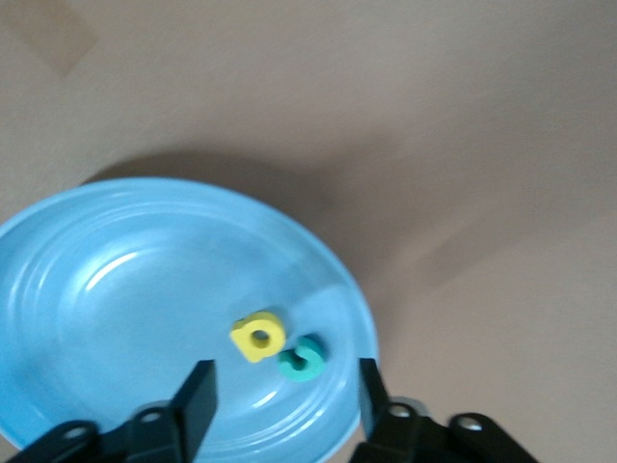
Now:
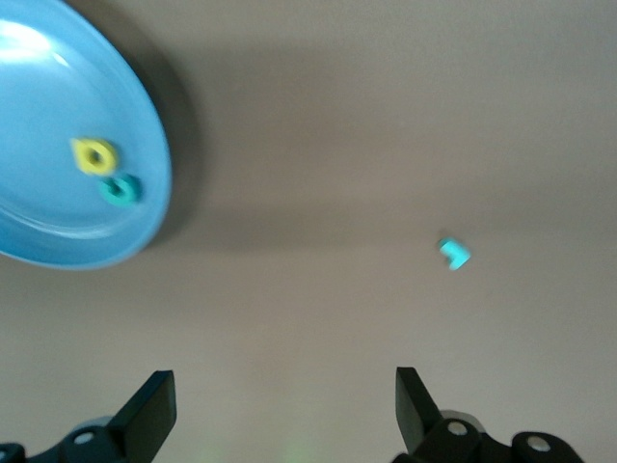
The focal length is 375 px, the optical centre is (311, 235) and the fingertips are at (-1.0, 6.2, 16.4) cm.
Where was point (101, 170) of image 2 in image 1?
[273, 348]
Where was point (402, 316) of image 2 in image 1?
out of view
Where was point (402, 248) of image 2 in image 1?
out of view
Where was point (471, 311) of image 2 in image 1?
out of view
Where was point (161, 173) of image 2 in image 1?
[339, 312]
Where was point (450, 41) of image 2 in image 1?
out of view
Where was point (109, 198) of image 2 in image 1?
[295, 376]
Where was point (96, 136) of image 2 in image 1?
[251, 313]
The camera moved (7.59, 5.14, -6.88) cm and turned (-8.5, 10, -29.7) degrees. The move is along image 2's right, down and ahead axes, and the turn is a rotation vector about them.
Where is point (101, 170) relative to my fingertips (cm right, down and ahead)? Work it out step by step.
In image 1: (273, 348)
Lens distortion: small
Without the rotation = (273, 348) rotated by (8.5, -10, 29.7) degrees = (171, 245)
Disparity in y = 245 - 170 = 75 px
Pixels from centre = 245 - 235 = 10 px
Depth = (focal length * move down - pixels from centre * move ahead) / disparity = (375 * 5.14 - 10 * (-6.88)) / 75 = (1927.5 - (-68.8)) / 75 = 1996.3 / 75 = 26.6 cm
Right of the camera ≈ -15.0 cm
Down from the camera ≈ -4.7 cm
Offset = (right, down, depth) - fingertips = (-15.0, -4.7, 26.6) - (-1.0, 6.2, 16.4) = (-14.0, -10.9, 10.2) cm
Between the fingers? no
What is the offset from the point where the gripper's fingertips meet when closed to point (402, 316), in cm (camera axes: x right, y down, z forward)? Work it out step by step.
In image 1: out of view, so can't triangulate
Depth ≈ 33.5 cm
Right of the camera = (x - centre x) * depth / focal length = (402 - 311) * 33.5 / 375 = 8.1 cm
Down from the camera = (y - centre y) * depth / focal length = (316 - 235) * 33.5 / 375 = 7.2 cm
Offset = (right, down, depth) - fingertips = (8.1, 7.2, 33.5) - (-1.0, 6.2, 16.4) = (9.1, 1.0, 17.1) cm
Between the fingers? no
